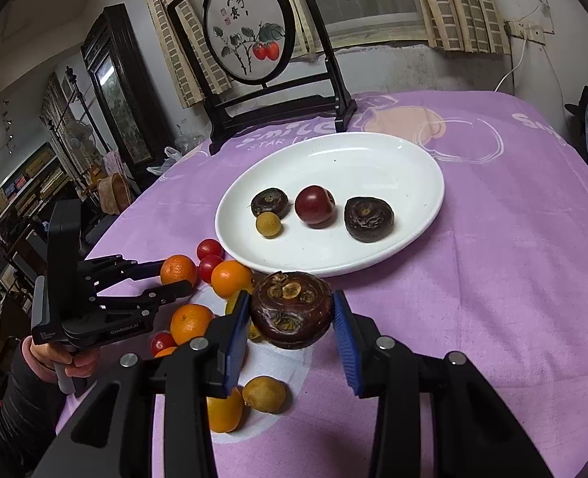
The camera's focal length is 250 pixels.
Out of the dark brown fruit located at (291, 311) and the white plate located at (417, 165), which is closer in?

the dark brown fruit

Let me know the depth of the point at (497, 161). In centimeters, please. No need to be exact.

around 22 cm

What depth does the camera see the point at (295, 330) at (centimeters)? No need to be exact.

around 10 cm

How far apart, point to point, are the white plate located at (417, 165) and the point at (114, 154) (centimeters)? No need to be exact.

around 204 cm

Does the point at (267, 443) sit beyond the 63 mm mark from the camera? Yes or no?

yes

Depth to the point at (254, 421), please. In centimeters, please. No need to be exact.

around 13 cm

